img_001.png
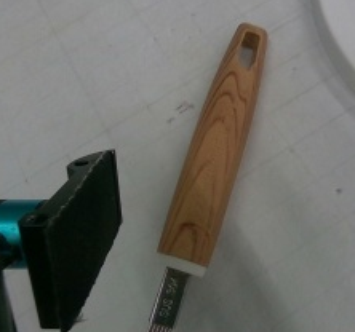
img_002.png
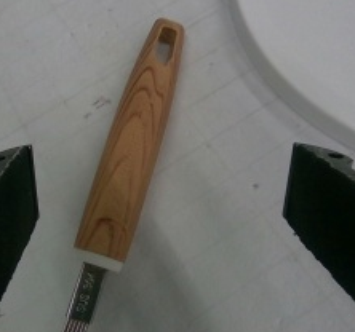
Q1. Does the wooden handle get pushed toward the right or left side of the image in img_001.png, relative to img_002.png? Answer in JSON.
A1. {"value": "right"}

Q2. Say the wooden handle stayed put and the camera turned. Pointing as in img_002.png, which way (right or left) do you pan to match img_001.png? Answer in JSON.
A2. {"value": "left"}

